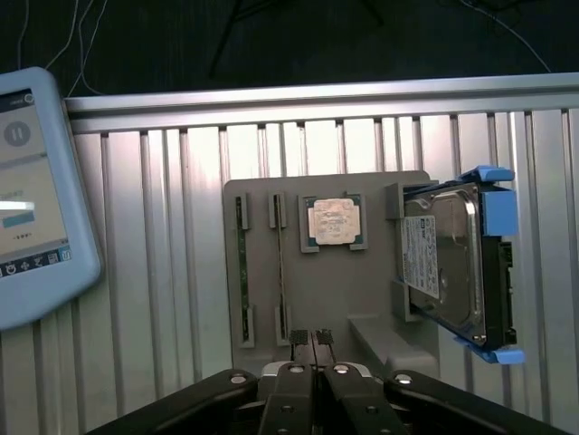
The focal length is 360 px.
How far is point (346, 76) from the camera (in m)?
1.177
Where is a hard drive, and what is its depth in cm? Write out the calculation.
Location: (457, 265)
Opposite edges: (453, 182), (461, 337)
Apparent span = √((461 − 453)² + (337 − 182)²) = 155 px
Actual span ≈ 10.3 cm
Distance = focal length × actual span ÷ apparent span = 360 × 10.3 ÷ 155 = 23.9 cm
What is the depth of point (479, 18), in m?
1.213
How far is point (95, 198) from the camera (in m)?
0.356
